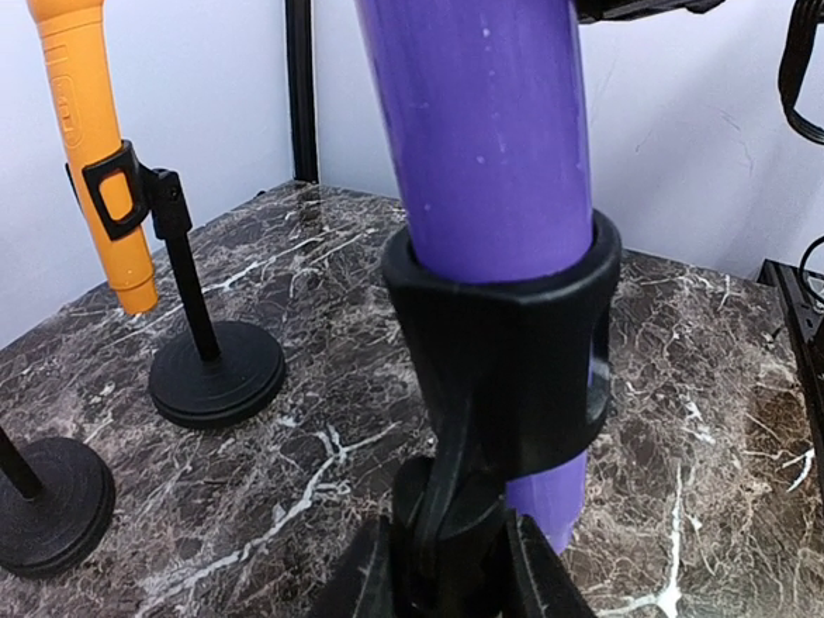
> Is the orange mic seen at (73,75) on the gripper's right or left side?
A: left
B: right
A
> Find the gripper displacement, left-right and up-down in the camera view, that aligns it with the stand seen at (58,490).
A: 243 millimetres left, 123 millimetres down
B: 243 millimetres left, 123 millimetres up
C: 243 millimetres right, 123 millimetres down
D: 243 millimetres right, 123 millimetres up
A
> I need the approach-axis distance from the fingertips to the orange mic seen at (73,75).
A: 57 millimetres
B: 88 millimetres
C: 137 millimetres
C
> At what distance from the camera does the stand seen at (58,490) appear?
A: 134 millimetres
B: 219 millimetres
B
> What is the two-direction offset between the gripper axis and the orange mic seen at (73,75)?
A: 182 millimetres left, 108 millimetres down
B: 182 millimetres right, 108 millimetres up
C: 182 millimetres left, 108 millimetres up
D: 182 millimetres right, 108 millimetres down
C
